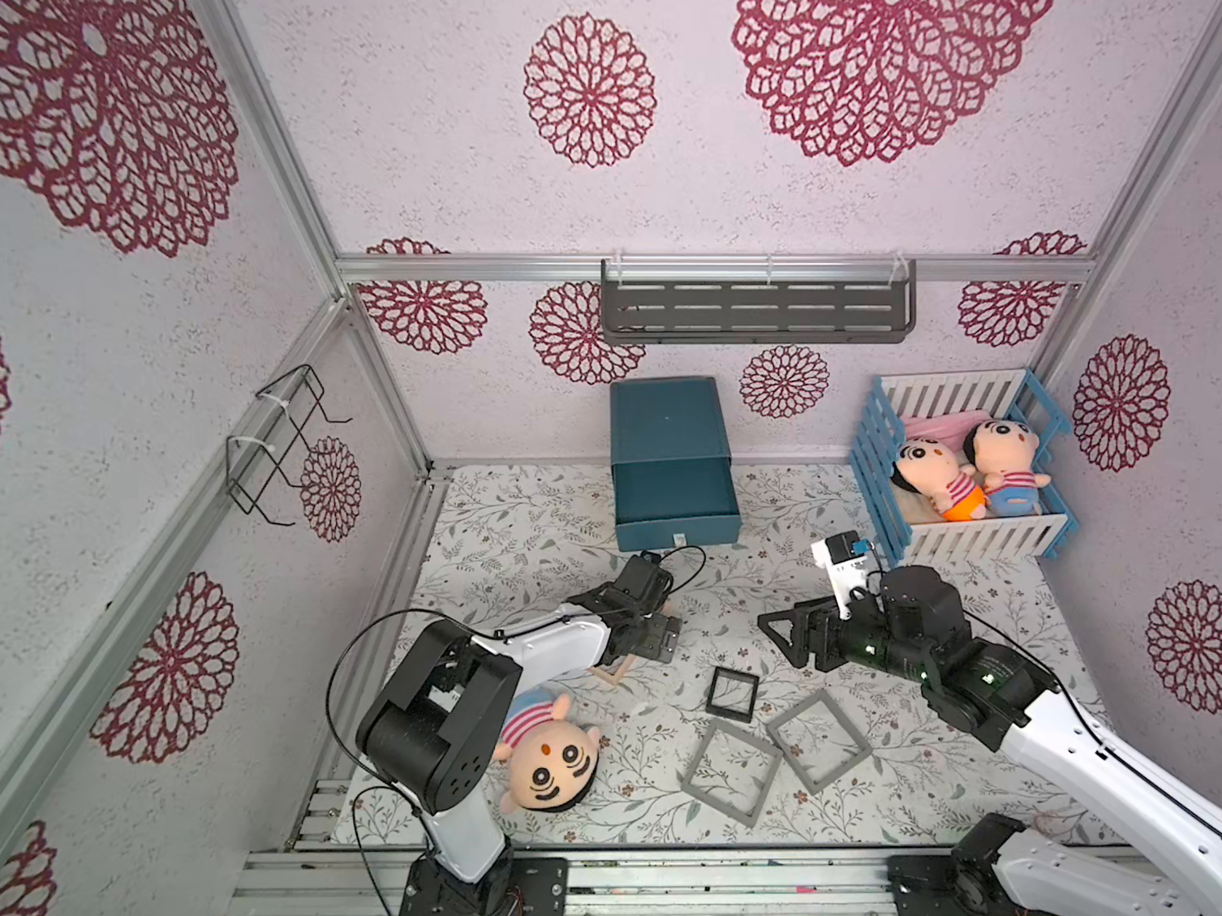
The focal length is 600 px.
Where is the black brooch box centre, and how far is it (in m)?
(732, 694), 0.930 m
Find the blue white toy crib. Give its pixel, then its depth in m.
(947, 464), 1.038 m
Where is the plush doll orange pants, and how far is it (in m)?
(927, 468), 1.049 m
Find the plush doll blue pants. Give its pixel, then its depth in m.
(1004, 449), 1.045 m
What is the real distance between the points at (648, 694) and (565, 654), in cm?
35.2
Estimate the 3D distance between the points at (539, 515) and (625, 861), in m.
0.617
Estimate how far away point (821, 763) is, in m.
0.862
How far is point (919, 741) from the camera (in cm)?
87.9
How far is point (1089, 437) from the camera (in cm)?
101.0
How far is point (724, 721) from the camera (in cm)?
89.8
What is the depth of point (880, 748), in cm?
87.7
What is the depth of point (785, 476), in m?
1.224
